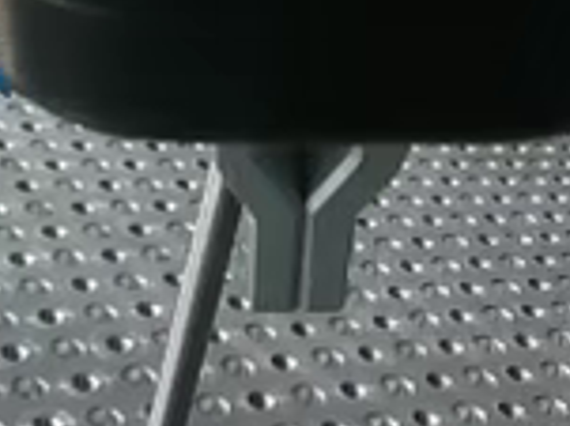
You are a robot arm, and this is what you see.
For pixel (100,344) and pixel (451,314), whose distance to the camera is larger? pixel (451,314)
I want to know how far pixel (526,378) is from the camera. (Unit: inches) 13.1
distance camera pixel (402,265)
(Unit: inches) 14.8
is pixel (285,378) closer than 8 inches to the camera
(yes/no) No.
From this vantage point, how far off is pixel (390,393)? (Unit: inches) 12.1
